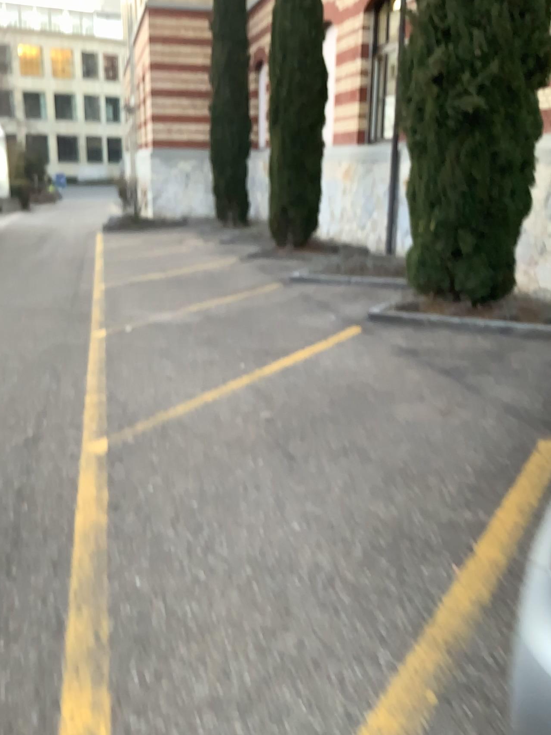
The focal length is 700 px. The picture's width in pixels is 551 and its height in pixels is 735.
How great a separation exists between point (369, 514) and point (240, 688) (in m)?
1.24

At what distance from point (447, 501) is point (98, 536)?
5.31 ft

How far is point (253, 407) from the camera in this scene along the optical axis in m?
4.74

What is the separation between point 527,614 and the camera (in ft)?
4.53

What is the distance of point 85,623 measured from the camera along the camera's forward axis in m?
2.43

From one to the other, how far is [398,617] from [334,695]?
1.52ft

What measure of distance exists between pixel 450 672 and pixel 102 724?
1.05 meters

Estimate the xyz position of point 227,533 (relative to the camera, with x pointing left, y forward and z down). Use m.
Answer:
(0.21, 3.04, 0.72)

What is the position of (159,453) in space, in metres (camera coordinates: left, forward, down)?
(0.66, 3.98, 0.49)

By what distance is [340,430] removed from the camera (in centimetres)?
430

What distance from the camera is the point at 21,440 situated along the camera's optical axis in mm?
4192

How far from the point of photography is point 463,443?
13.4ft

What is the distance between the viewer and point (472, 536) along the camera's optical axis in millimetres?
2986

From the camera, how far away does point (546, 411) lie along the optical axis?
4.65 meters

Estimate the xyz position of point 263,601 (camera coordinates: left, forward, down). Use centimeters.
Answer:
(4, 255, 85)

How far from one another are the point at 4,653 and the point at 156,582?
580 millimetres

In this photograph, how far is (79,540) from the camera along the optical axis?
299cm

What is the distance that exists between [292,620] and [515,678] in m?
1.13
